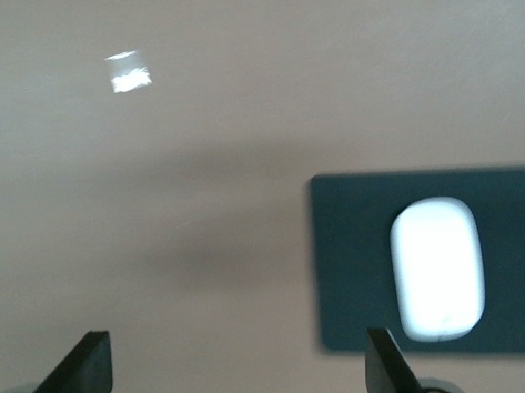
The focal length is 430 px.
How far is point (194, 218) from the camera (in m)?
0.37
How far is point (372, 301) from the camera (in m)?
0.36
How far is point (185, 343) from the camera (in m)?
0.40
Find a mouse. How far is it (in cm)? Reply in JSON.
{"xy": [437, 264], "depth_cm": 33.0}
